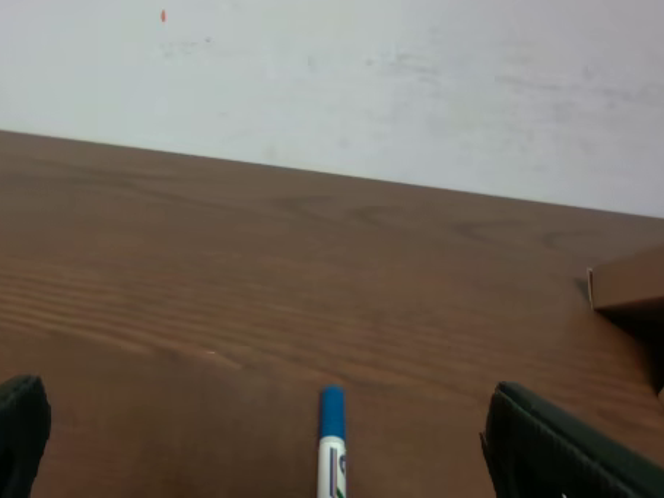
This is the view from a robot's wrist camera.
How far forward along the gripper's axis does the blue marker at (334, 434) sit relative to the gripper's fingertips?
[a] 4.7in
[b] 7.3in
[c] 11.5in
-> a
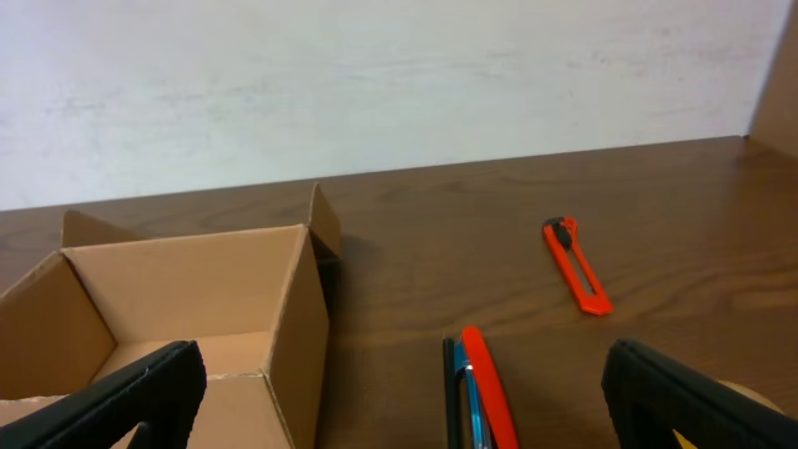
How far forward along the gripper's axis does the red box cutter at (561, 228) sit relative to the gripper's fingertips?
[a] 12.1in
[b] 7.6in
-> a
